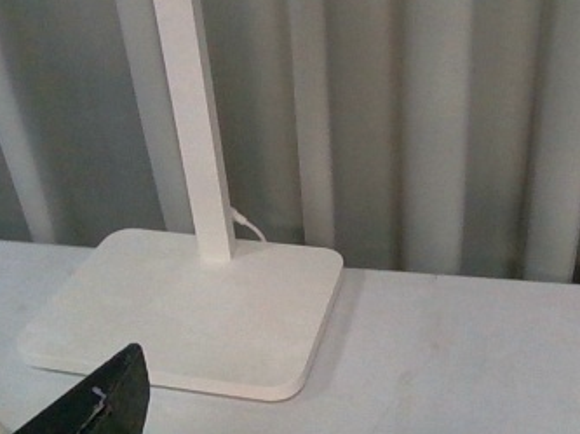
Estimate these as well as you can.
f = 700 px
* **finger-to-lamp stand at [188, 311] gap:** 447 mm
